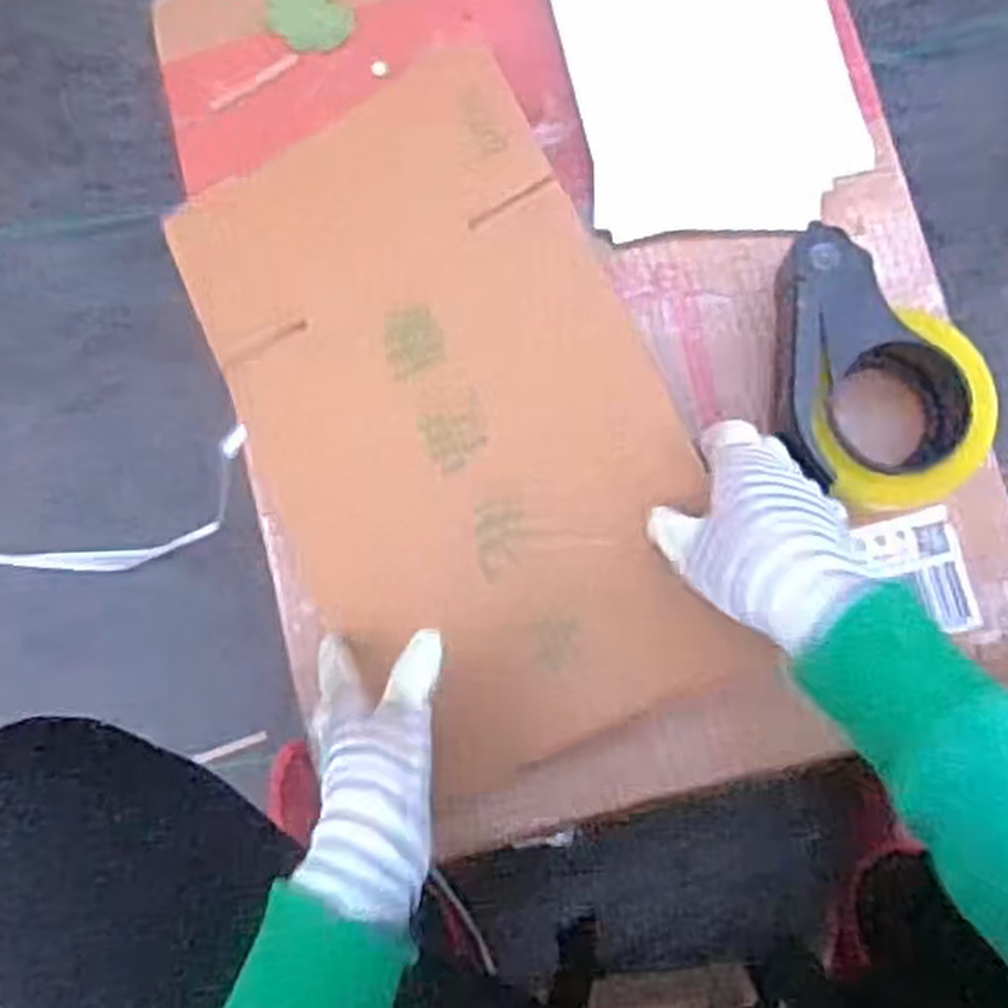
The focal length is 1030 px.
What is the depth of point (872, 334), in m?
0.575
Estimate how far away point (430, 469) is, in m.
0.596
